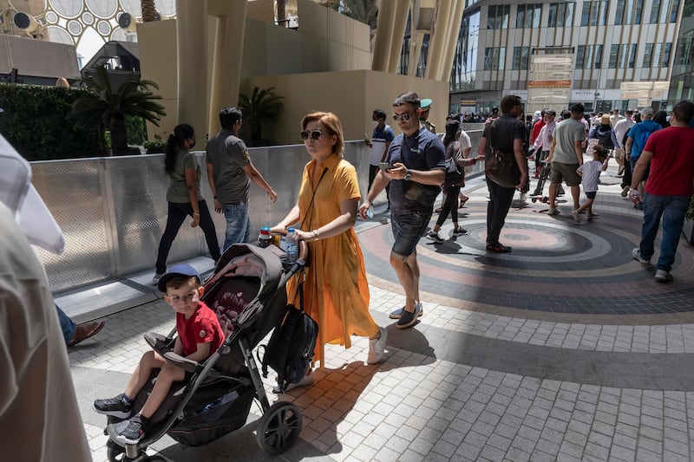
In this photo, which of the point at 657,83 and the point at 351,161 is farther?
the point at 657,83

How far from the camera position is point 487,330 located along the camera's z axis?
467 cm

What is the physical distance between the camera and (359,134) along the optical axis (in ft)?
52.0

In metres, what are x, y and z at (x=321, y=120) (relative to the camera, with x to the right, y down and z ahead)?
(-0.18, -0.78, 3.18)

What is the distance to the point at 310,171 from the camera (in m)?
3.45

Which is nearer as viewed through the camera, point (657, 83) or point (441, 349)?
point (441, 349)

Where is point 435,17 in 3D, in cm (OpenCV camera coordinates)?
(457, -1096, 2320)

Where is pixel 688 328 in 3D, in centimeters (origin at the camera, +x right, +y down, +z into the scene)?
(350, 100, 464)

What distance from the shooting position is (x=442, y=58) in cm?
2462

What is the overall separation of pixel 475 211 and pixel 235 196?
642 cm

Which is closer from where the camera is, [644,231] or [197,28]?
[644,231]

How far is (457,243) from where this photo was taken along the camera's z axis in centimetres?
791

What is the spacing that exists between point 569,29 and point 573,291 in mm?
57081

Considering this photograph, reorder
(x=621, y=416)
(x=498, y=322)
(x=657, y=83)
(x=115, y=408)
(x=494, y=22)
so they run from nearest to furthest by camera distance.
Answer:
1. (x=115, y=408)
2. (x=621, y=416)
3. (x=498, y=322)
4. (x=657, y=83)
5. (x=494, y=22)

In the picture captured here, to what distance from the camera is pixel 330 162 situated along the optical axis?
332 centimetres

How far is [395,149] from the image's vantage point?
14.6ft

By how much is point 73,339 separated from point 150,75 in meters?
15.4

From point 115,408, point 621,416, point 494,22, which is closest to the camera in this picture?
point 115,408

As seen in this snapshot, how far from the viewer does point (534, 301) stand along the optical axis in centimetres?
541

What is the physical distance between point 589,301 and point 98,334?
17.9ft

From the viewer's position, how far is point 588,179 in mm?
9086

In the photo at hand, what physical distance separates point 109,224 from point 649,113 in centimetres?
1263

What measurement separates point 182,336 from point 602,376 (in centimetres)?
337
